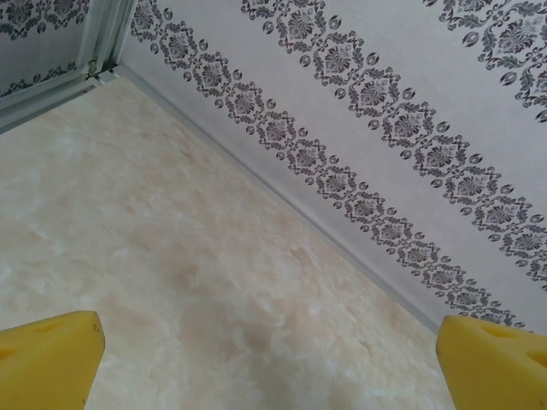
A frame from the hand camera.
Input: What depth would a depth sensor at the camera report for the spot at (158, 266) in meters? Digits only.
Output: 0.367
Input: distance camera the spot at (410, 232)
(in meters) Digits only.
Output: 0.516
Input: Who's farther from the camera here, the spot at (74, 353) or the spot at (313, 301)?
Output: spot at (313, 301)
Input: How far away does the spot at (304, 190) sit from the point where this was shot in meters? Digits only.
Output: 0.540
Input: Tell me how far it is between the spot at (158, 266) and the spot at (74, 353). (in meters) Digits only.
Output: 0.297
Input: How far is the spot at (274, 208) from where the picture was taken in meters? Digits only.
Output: 0.513
